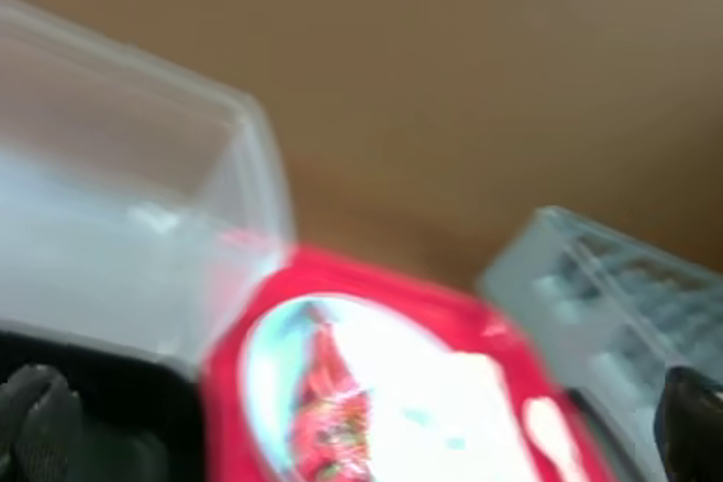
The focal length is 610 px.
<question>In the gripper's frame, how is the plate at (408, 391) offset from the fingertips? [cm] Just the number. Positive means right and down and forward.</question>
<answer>(2.8, 23.5, 23.6)</answer>
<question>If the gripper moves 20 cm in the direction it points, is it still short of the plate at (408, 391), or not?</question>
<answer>yes</answer>
